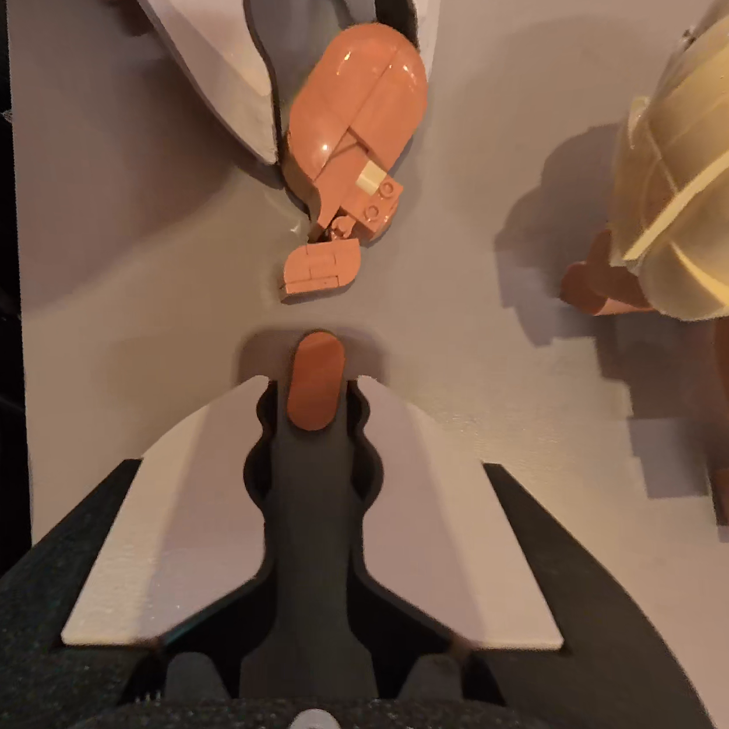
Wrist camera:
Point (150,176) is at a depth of 17 cm.
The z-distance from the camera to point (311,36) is 18 cm.
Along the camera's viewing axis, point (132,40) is 18 cm out.
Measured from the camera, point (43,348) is 16 cm away.
